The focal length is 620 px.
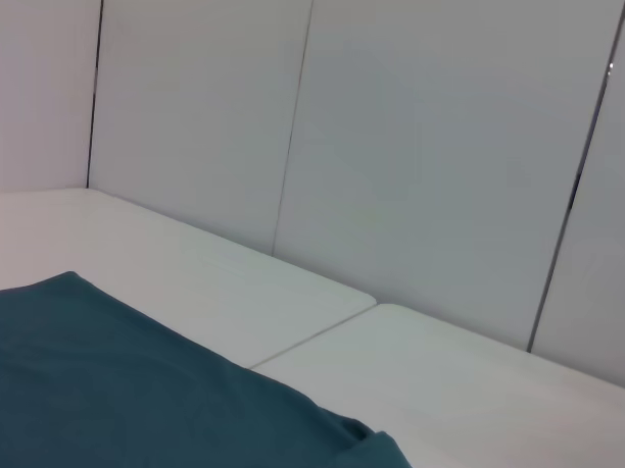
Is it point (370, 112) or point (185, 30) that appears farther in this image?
point (185, 30)

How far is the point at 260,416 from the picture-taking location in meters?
0.49

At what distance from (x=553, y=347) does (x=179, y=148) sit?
63.0 cm

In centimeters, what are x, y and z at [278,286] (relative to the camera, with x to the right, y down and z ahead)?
(-4.5, 6.9, 81.8)

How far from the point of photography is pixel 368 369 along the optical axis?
629mm

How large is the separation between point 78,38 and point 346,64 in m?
0.47

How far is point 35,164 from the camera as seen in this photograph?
1.02 m

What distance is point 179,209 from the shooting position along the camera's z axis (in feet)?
3.38

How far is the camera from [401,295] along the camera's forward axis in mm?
846

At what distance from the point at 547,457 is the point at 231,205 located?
599 millimetres

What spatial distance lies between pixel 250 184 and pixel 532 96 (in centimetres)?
42.1

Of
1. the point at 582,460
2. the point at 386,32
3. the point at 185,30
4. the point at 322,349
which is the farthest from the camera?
the point at 185,30

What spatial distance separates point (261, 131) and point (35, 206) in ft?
1.20

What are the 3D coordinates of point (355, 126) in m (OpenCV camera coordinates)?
(0.059, -0.147, 0.854)

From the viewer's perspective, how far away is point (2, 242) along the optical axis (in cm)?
77.6

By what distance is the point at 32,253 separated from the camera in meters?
0.76

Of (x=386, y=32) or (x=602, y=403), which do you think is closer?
(x=602, y=403)

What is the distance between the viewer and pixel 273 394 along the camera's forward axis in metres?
0.52

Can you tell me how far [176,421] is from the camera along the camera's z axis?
0.47 meters

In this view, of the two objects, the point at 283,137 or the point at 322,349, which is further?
the point at 283,137

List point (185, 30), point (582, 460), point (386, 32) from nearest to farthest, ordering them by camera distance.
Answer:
point (582, 460)
point (386, 32)
point (185, 30)

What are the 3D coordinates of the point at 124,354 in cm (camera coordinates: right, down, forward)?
(-16.7, 10.7, 55.1)

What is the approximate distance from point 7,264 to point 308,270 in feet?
1.31
